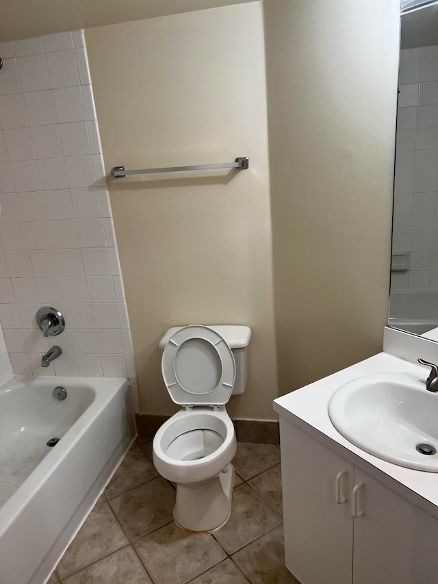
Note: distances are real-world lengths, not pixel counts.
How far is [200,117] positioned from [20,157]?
0.97m

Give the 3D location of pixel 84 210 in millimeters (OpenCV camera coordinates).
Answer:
(-713, -432, 2131)

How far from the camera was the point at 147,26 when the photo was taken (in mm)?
1836

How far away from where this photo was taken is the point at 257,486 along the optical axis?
80.0 inches

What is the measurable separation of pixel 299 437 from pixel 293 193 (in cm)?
108

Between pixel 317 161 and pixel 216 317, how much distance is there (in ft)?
3.08

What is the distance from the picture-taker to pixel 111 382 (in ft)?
7.69

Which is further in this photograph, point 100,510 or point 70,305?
point 70,305

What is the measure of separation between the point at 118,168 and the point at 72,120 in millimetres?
339

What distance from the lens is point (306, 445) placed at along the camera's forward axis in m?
1.28

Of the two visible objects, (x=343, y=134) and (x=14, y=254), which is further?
(x=14, y=254)

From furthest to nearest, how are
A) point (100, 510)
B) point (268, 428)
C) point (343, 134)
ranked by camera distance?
point (268, 428) → point (100, 510) → point (343, 134)

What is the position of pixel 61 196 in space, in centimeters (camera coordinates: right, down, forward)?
(-83, -51, 213)

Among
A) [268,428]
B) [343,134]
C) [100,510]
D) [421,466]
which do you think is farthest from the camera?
[268,428]

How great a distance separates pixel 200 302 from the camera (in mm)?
2174

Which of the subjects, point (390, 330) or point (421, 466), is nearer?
point (421, 466)

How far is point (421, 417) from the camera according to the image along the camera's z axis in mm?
1336

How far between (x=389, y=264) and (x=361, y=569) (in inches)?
42.3

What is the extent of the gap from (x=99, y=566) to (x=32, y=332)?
4.31 feet

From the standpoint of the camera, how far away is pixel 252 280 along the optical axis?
6.83 feet

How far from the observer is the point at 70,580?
1.61m

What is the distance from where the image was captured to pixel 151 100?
1.93 m

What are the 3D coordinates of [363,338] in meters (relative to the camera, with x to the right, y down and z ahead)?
(0.64, 0.21, 1.78)
